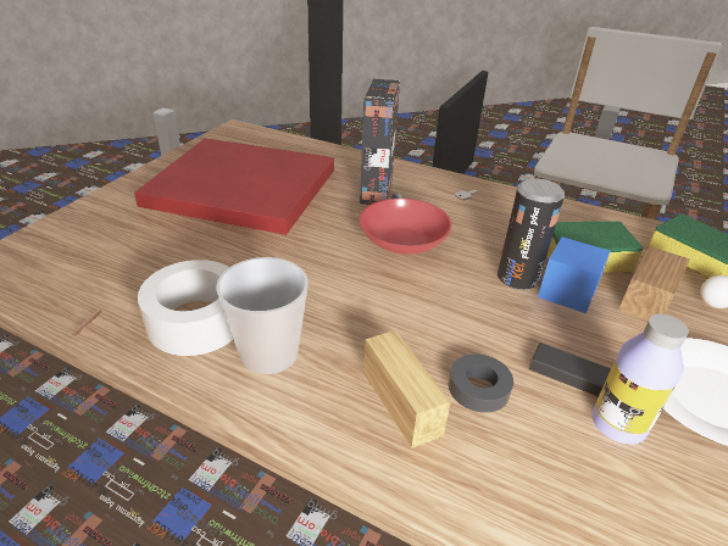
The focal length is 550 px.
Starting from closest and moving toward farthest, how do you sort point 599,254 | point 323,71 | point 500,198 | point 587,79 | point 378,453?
point 378,453, point 599,254, point 500,198, point 323,71, point 587,79

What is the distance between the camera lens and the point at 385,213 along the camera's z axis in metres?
0.817

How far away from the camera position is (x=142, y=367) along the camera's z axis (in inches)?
22.64

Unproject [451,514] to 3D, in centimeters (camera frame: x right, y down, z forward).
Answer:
(7.3, 20.2, 46.0)

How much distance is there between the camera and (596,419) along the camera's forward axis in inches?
21.24

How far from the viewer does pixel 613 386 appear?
509 mm

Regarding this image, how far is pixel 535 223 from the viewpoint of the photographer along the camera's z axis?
2.123 feet

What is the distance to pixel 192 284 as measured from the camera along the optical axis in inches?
25.63

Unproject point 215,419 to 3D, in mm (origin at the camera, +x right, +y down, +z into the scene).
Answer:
(-145, 143, 525)

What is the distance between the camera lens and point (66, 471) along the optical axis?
144.0cm

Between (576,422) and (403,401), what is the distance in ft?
0.584

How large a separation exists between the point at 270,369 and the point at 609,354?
1.228 feet

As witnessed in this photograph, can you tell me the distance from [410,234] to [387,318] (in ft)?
0.607

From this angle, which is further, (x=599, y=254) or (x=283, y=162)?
(x=283, y=162)

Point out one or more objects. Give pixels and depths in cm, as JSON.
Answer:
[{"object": "block", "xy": [570, 369], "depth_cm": 57.8}, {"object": "ball", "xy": [720, 291], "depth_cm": 67.4}, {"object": "cup", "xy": [271, 329], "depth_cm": 52.6}]

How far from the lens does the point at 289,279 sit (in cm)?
58.1

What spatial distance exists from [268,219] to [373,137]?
0.195m

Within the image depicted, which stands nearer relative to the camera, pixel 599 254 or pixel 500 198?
pixel 599 254
